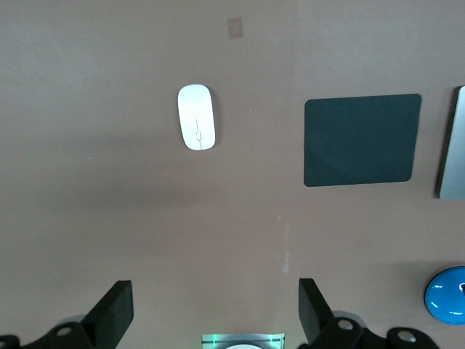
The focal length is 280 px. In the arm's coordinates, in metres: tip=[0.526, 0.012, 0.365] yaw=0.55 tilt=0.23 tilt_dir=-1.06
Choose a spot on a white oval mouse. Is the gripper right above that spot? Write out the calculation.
White oval mouse: pixel (194, 97)
Spot straight below the gripper: (230, 147)
Error right in the image ~ -0.060 m
Error up in the image ~ 0.090 m
Image right, in the arm's axes = (cos(yaw), sin(yaw)) = (cos(0.55), sin(0.55)) = (0.853, 0.523)
Image up, in the arm's axes = (-sin(yaw), cos(yaw)) = (-0.523, 0.853)
Move = error right * image right + error up * image up = -0.060 * (0.853, 0.523) + 0.090 * (-0.523, 0.853) = (-0.098, 0.045) m
Goal = tip + move = (0.526, 0.012) + (-0.098, 0.045) = (0.428, 0.057) m
Length of the move = sqrt((-0.098)**2 + 0.045**2) = 0.108 m
Lined up (within 0.02 m)? 0.108 >= 0.02, so no
